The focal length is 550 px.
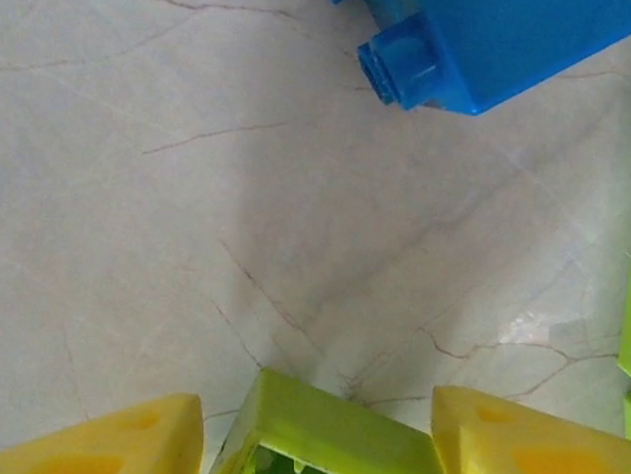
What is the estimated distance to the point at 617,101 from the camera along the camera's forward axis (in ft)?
0.284

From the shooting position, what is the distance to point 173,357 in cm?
9.7

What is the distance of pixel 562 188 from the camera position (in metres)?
0.090

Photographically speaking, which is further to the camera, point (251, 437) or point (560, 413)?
point (560, 413)

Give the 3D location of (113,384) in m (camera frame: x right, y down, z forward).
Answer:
(-0.036, 0.026, 0.098)

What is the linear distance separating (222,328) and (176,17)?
5.2 cm

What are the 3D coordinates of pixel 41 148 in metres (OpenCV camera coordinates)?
(-0.044, -0.014, 0.087)

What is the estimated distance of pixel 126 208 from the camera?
0.090 metres

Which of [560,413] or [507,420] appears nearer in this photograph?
[507,420]

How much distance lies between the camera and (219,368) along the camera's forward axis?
98 millimetres

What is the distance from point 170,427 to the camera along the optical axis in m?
0.076

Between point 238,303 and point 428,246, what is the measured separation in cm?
3.4

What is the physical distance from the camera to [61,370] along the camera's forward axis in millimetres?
98

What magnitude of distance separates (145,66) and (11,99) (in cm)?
2.2

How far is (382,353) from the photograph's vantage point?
3.85 inches

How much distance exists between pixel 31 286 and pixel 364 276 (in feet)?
0.187

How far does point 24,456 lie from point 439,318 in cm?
6.6

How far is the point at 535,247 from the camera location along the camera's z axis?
9.3 cm

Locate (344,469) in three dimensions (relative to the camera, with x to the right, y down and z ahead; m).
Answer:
(0.004, 0.032, 0.077)

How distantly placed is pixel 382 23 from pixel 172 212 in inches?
1.76
